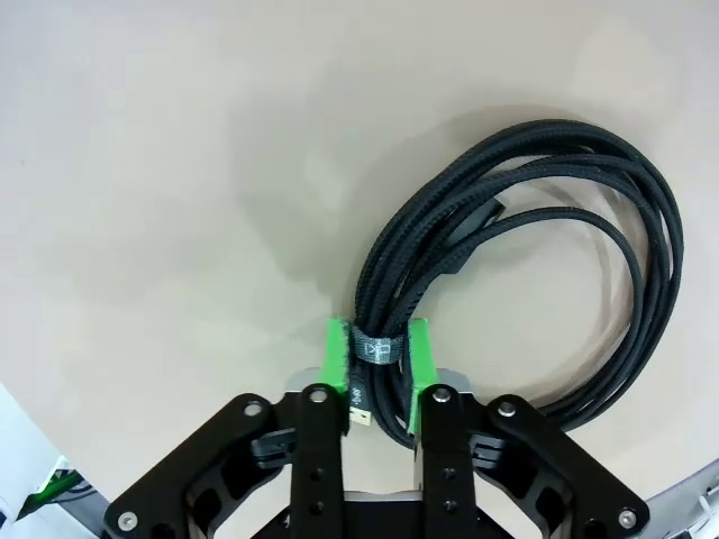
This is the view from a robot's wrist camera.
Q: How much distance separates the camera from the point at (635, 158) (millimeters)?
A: 116 mm.
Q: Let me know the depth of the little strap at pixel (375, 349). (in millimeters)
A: 143 mm.
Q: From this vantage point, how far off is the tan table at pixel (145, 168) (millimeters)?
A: 125 mm.
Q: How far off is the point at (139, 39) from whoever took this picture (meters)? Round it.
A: 0.10 m.
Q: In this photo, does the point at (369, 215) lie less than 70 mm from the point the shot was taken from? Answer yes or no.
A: No.
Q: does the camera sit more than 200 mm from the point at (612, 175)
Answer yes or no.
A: No.
